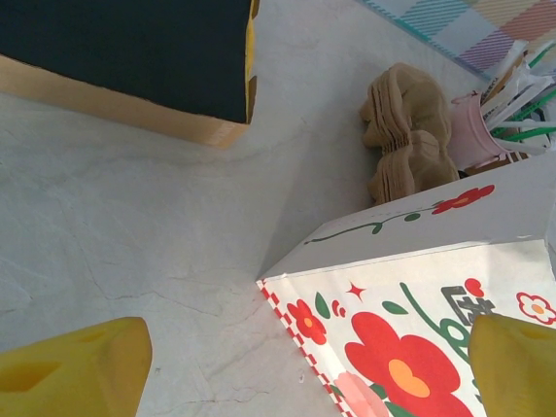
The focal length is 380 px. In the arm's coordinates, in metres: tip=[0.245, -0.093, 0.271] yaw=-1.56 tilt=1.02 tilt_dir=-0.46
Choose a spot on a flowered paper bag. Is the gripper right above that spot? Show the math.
Flowered paper bag: pixel (379, 296)
Spot straight below the gripper: (107, 350)
Error right in the image ≈ 0.130 m
Error up in the image ≈ 0.031 m
Image right, in the arm's axes = (cos(yaw), sin(yaw)) = (cos(-1.56), sin(-1.56)) = (0.011, -1.000)
Image up, in the arm's axes = (-sin(yaw), cos(yaw)) = (1.000, 0.011)
Move = error right × image right + error up × image up = 0.130 × (0.011, -1.000) + 0.031 × (1.000, 0.011) = (0.032, -0.130) m
Target = tip + move = (0.245, -0.093) + (0.032, -0.130) = (0.277, -0.223) m
Distance to move = √(0.032² + (-0.130)²) = 0.134 m
Lined up (within 0.02 m)? 0.134 ≥ 0.02, so no
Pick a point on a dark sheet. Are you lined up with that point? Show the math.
Dark sheet: pixel (150, 29)
Spot straight below the gripper: (107, 350)
Error right in the image ≈ -0.021 m, after correcting for the viewing angle (in raw pixels, the point is right of the landing spot)
Error up in the image ≈ 0.262 m
Image right, in the arm's axes = (cos(yaw), sin(yaw)) = (cos(-1.56), sin(-1.56)) = (0.011, -1.000)
Image up, in the arm's axes = (-sin(yaw), cos(yaw)) = (1.000, 0.011)
Move = error right × image right + error up × image up = -0.021 × (0.011, -1.000) + 0.262 × (1.000, 0.011) = (0.262, 0.024) m
Target = tip + move = (0.245, -0.093) + (0.262, 0.024) = (0.507, -0.069) m
Distance to move = √(0.262² + 0.024²) = 0.263 m
Lined up (within 0.02 m)? 0.263 ≥ 0.02, so no
